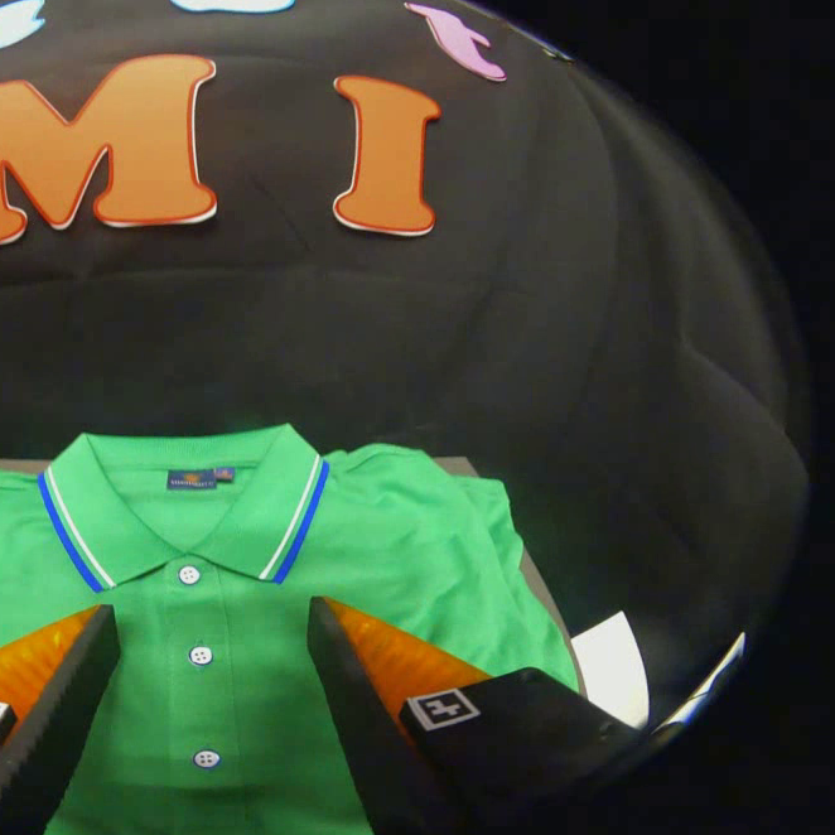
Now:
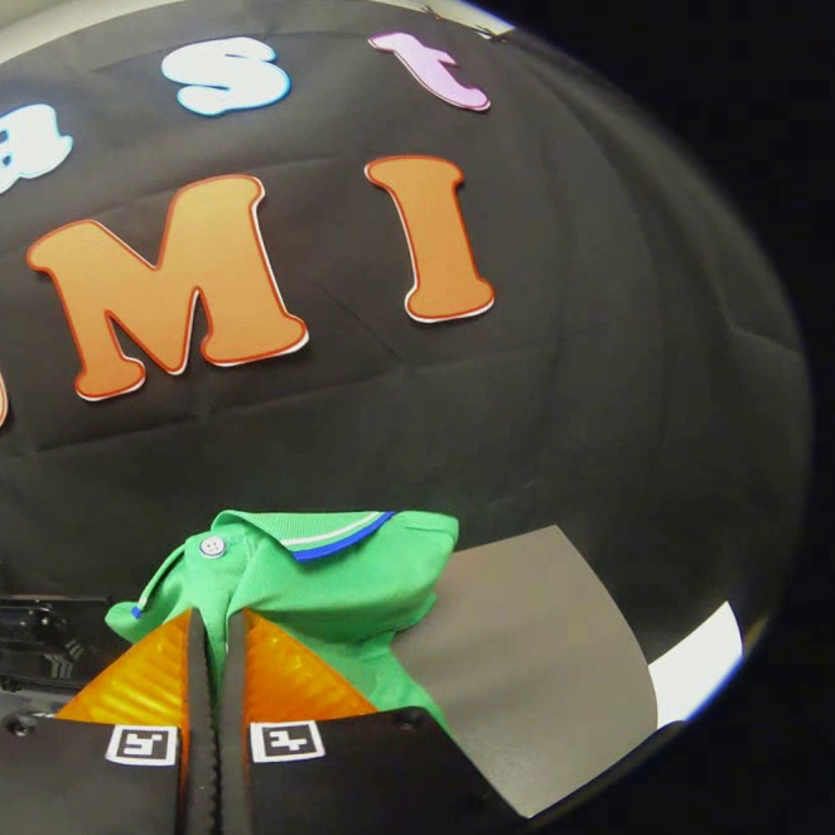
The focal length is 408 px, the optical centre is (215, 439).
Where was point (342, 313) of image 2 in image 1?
[260, 196]
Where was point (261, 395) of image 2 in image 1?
[147, 264]
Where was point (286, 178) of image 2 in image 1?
[246, 68]
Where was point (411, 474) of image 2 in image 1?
[298, 383]
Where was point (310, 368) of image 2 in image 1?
[210, 246]
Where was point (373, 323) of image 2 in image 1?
[293, 214]
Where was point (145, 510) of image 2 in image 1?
out of view
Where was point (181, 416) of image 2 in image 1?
[56, 274]
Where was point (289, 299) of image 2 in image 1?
[205, 170]
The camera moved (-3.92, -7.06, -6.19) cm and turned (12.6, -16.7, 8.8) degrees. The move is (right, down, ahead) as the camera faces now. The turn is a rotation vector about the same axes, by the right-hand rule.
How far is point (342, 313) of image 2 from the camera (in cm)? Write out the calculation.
In image 1: (260, 196)
Lens distortion: too large to triangulate
Depth by eye: about 54.4 cm
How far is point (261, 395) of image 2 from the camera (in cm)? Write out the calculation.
In image 1: (147, 264)
Lens distortion: too large to triangulate
Depth by eye: about 61.1 cm
